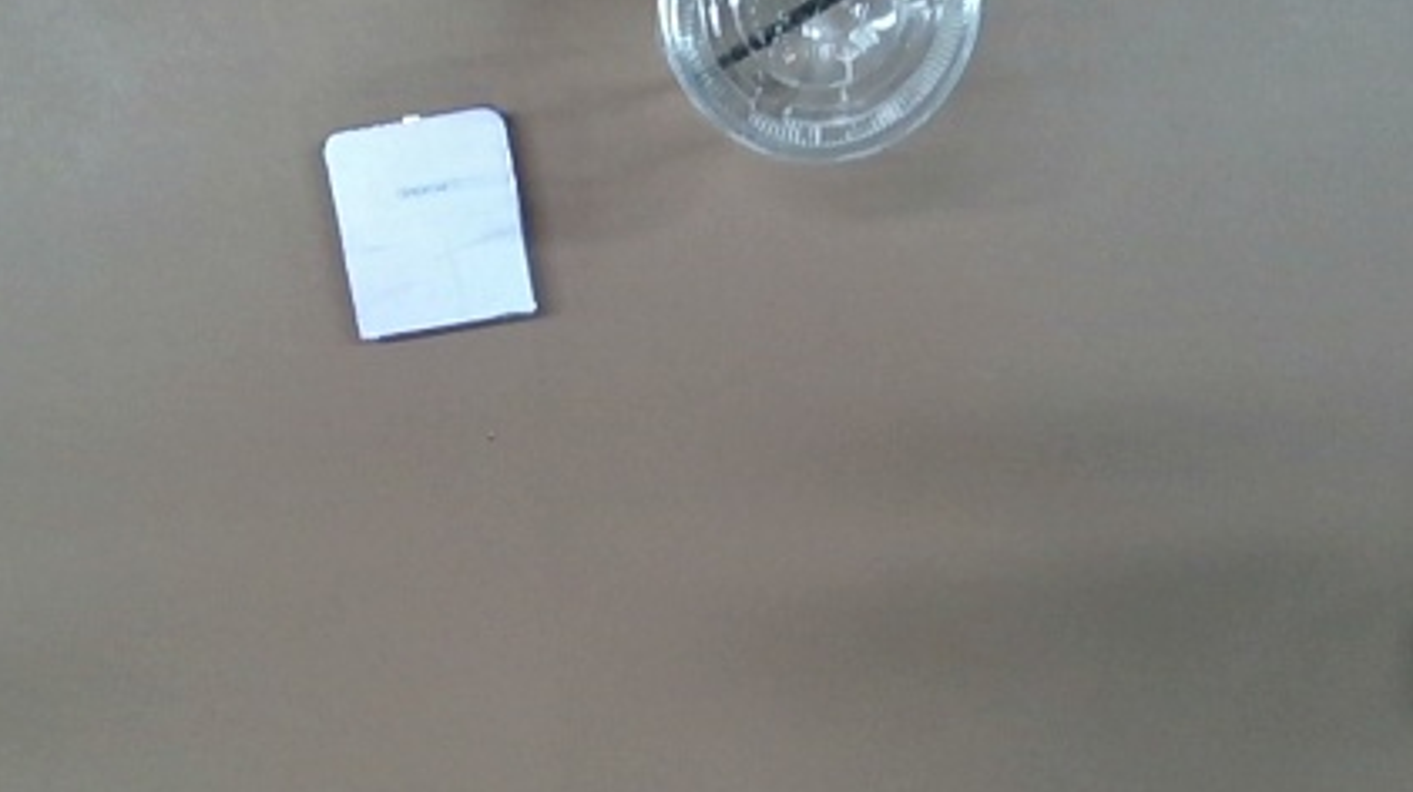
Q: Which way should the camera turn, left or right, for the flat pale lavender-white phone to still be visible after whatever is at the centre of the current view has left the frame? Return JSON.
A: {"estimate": "left"}
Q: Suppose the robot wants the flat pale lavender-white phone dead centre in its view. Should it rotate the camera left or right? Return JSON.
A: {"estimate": "left"}
